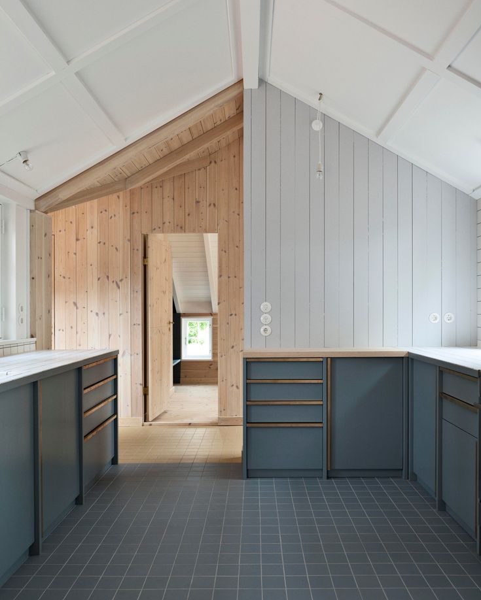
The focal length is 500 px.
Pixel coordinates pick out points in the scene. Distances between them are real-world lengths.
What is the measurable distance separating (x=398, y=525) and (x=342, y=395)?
35.5 inches

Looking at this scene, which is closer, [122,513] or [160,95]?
[122,513]

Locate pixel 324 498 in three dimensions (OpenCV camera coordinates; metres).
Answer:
(0.50, 1.19, 2.96)

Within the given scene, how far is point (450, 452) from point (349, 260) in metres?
1.52

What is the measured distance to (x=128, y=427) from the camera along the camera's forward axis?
4880mm

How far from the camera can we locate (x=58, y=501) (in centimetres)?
252

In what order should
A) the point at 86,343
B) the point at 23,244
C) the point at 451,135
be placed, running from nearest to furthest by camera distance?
the point at 451,135 → the point at 23,244 → the point at 86,343

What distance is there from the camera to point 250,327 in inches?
142

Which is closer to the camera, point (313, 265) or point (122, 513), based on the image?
point (122, 513)

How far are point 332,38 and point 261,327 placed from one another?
75.0 inches

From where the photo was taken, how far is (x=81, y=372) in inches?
113

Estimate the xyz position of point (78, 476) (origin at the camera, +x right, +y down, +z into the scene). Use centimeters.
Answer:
(-93, 101, 283)

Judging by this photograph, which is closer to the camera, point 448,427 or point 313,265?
point 448,427

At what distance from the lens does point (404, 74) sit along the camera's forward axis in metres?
2.78

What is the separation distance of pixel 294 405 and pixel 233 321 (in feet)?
5.71

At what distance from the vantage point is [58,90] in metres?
2.67

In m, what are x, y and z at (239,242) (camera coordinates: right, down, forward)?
(-0.01, -0.57, 4.89)

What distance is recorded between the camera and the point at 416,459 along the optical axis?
3155 mm

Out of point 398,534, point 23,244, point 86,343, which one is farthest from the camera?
point 86,343

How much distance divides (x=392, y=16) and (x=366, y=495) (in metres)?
2.64

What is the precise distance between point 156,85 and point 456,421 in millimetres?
2679

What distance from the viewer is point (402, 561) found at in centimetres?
221

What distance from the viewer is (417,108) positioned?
294 centimetres
